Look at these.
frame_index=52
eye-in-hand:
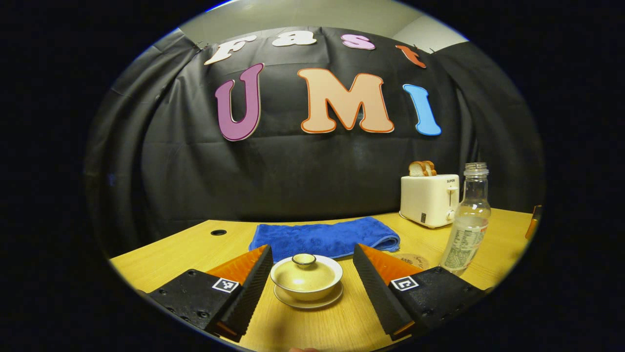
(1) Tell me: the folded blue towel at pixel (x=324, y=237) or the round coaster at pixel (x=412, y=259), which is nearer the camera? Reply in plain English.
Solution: Between the folded blue towel at pixel (x=324, y=237) and the round coaster at pixel (x=412, y=259), the one more in the foreground is the round coaster.
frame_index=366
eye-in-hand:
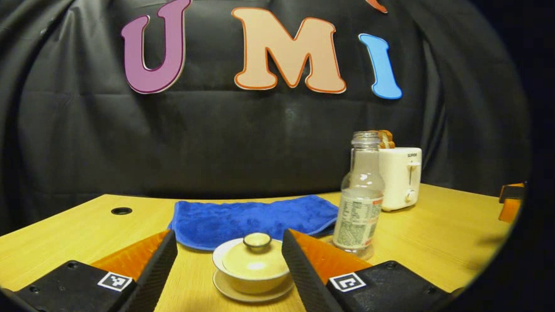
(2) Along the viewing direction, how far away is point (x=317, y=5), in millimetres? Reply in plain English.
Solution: Seen from the camera, point (x=317, y=5) lies at a depth of 550 millimeters.
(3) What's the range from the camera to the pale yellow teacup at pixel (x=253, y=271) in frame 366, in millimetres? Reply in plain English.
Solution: The depth of the pale yellow teacup at pixel (x=253, y=271) in frame 366 is 148 millimeters.
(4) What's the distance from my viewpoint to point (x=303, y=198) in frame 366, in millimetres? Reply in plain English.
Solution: From the look of it, point (x=303, y=198) in frame 366 is 457 millimeters from the camera.
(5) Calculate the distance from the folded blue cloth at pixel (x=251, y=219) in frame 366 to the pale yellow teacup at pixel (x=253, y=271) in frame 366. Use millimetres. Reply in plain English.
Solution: The estimated distance from the pale yellow teacup at pixel (x=253, y=271) in frame 366 to the folded blue cloth at pixel (x=251, y=219) in frame 366 is 183 millimeters.
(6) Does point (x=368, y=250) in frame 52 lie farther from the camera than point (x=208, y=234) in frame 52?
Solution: no
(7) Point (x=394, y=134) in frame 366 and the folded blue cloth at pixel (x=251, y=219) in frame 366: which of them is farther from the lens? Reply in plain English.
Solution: Between point (x=394, y=134) in frame 366 and the folded blue cloth at pixel (x=251, y=219) in frame 366, the object deeper in the scene is point (x=394, y=134) in frame 366.
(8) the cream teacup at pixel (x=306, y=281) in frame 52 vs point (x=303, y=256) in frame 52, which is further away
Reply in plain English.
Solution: Of the cream teacup at pixel (x=306, y=281) in frame 52 and point (x=303, y=256) in frame 52, the one sitting further away is point (x=303, y=256) in frame 52.
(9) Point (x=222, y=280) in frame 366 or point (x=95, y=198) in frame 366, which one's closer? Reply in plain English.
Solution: Comparing point (x=95, y=198) in frame 366 with point (x=222, y=280) in frame 366, the nearer to the camera is point (x=222, y=280) in frame 366.
